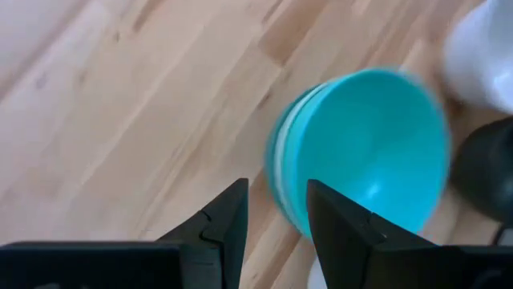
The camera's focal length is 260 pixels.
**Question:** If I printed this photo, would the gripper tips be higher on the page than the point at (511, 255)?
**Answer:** yes

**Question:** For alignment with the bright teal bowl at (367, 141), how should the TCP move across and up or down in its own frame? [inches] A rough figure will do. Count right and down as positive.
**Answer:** 4, 1

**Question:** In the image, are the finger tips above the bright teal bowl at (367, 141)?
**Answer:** no

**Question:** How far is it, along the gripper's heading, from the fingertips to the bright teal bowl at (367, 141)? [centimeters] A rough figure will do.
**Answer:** 14

